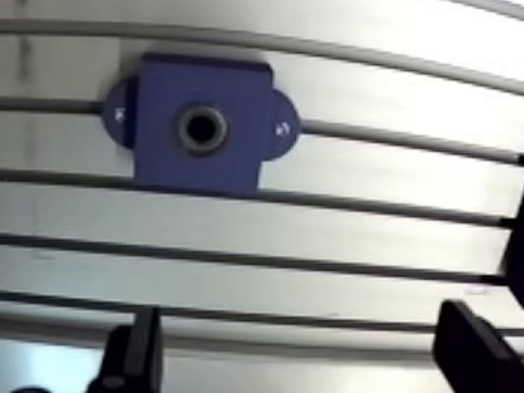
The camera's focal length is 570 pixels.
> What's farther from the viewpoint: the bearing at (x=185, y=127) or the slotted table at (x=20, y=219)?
slotted table
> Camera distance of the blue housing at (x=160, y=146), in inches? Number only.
12.8
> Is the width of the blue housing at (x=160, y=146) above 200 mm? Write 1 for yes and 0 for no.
0
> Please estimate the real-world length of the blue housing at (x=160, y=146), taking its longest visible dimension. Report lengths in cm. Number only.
12.0
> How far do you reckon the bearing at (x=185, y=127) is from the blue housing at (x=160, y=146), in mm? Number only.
19
